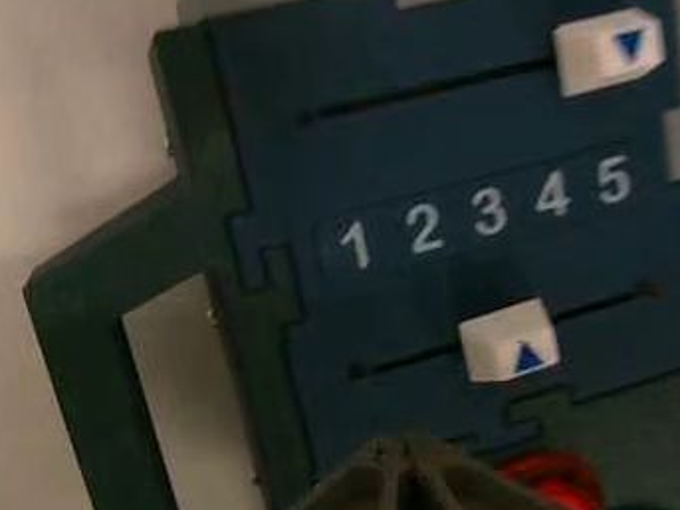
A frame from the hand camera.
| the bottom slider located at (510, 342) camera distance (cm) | 17.5 |
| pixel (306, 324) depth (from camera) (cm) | 17.9 |
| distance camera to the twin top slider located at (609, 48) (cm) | 16.7 |
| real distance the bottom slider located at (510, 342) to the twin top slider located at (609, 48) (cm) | 6.0 |
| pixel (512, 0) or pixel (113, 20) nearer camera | pixel (512, 0) |
